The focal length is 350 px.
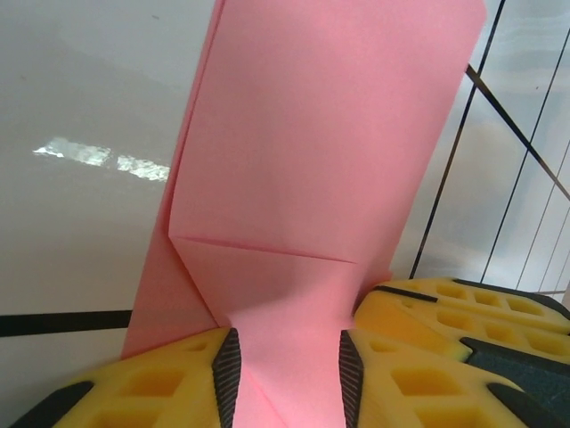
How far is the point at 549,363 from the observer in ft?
0.29

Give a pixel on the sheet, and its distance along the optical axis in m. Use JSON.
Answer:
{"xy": [329, 143], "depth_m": 0.099}

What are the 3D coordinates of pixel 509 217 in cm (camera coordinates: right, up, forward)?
(14.9, -0.1, 22.9)

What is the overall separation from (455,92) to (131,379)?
145 millimetres

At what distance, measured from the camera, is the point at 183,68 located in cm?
6.7

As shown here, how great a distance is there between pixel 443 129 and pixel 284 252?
8.8 centimetres

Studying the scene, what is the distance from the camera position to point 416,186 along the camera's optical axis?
13.8 cm

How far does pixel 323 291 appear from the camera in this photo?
115mm

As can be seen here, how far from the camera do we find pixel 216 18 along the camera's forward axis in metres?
0.07

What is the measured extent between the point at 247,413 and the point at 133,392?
50 mm

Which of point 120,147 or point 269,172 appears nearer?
point 120,147

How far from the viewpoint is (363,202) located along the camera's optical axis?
0.12 m

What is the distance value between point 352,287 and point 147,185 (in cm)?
8.3

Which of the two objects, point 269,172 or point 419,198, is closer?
point 269,172

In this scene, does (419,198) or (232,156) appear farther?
(419,198)

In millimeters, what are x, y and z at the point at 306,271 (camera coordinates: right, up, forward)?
(7, -17, 107)

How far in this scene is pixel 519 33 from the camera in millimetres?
164

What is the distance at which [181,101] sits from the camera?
0.07 meters
